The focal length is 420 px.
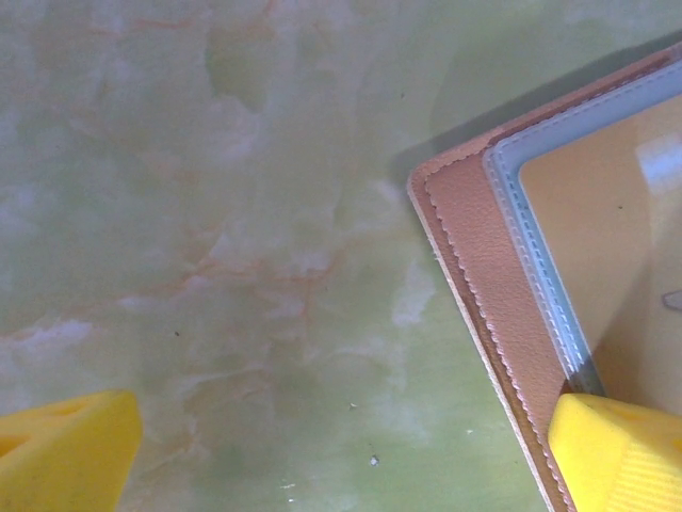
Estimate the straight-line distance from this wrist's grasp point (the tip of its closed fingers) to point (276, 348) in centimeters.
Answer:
1.8

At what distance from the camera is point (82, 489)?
71 millimetres

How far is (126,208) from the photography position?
9.6 cm

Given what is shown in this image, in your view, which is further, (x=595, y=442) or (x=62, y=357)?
(x=62, y=357)

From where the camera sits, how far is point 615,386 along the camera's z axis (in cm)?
9.2

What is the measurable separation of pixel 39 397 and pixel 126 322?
28 mm

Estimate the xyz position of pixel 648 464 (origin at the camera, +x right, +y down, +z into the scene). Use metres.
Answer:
(0.047, 0.032, 0.064)

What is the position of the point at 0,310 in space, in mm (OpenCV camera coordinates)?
(-80, 13, 97)

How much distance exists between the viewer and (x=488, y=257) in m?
0.093

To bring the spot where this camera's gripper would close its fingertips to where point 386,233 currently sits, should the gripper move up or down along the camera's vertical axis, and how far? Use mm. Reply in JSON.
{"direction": "up", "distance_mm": 35}

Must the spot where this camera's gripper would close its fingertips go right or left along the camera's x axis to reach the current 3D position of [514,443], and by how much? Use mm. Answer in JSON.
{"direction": "right", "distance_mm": 39}

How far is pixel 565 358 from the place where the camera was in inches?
3.67

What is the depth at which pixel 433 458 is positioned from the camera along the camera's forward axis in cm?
9.7

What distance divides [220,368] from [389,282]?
0.044 meters

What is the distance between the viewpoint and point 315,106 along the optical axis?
0.094m

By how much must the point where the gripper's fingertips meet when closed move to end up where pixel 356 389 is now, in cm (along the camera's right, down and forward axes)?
(0.2, 0.1, 0.1)

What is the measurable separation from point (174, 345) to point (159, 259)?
20 millimetres

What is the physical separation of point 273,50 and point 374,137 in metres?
0.030

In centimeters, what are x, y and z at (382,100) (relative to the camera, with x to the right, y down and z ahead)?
(0.9, -3.4, 9.3)

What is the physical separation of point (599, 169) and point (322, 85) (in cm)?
6.3

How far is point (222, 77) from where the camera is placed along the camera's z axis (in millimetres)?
94

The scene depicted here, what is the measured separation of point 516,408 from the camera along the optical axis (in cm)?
9.6
